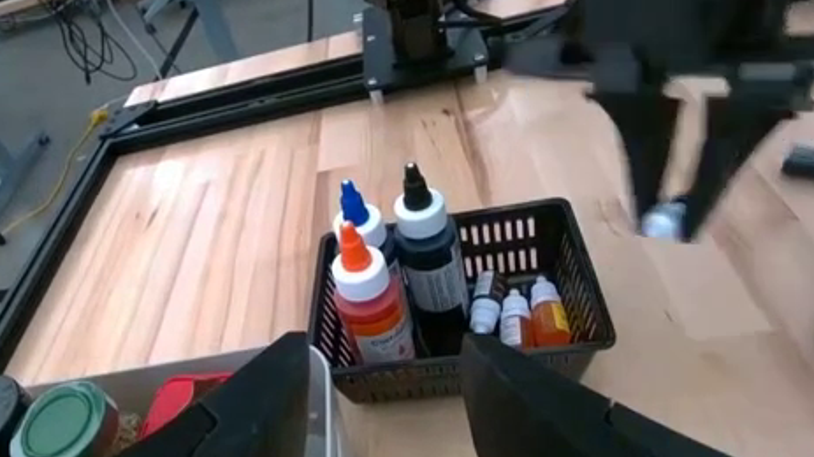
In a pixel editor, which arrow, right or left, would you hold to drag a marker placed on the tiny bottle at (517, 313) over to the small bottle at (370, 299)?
left

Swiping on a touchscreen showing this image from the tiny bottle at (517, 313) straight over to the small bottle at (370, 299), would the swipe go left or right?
left

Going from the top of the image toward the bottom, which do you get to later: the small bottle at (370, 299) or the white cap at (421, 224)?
the small bottle

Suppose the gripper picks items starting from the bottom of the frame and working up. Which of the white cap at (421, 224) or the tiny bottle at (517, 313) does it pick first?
the tiny bottle

